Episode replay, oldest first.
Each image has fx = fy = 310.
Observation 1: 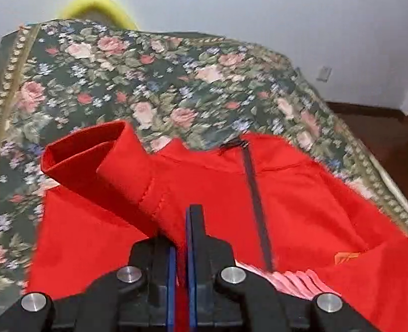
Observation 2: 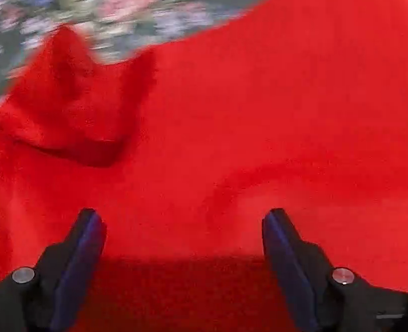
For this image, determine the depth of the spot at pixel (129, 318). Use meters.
0.119 m
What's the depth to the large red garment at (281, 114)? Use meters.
0.159 m
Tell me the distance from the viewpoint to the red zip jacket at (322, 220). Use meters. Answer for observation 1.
0.338 m
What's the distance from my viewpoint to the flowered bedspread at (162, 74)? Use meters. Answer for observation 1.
0.567 m
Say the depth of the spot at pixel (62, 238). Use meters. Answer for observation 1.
0.305 m
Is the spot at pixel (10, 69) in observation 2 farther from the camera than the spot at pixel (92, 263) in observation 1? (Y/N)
N
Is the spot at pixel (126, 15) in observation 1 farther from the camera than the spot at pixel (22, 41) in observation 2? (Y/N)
Y
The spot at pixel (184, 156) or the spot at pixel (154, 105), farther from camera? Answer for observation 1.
The spot at pixel (154, 105)
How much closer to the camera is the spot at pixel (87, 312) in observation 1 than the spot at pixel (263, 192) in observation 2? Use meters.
0.080 m
